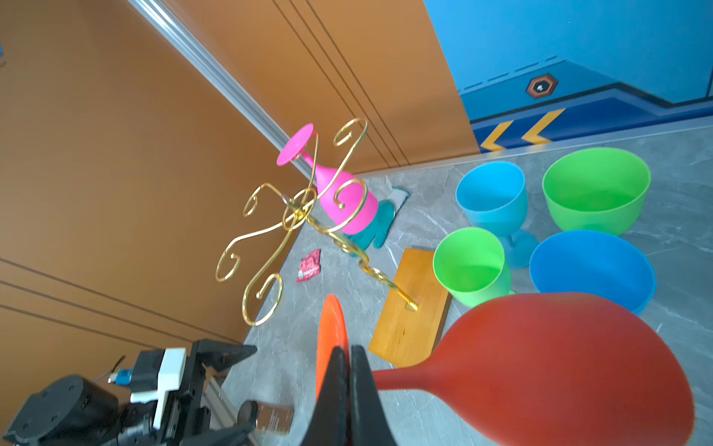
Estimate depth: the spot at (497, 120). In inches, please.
21.3 inches
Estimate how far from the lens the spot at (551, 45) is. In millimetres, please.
401 millimetres
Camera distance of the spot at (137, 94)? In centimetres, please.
64.7 centimetres
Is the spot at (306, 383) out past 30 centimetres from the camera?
yes
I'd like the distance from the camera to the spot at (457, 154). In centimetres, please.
66.2 centimetres
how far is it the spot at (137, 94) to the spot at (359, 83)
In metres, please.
0.576 metres
